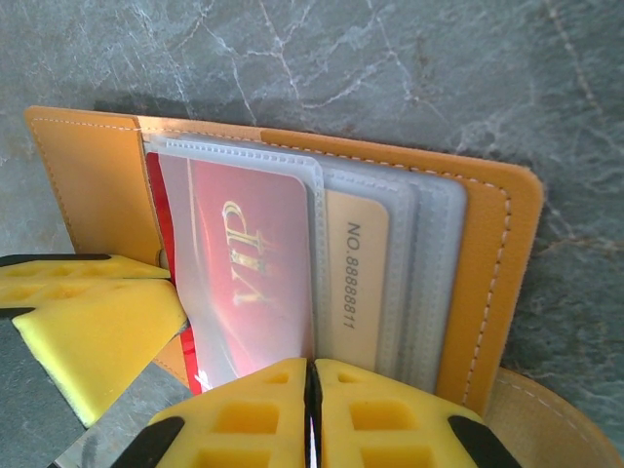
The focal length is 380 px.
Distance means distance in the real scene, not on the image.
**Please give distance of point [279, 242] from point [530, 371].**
roughly 0.056 m

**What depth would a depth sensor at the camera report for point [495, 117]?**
Roughly 0.062 m.

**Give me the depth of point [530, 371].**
Somewhere near 0.073 m.

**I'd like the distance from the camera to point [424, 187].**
It's about 0.064 m away.

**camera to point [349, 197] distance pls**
Roughly 0.070 m.

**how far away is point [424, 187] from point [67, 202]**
They're about 0.136 m apart.

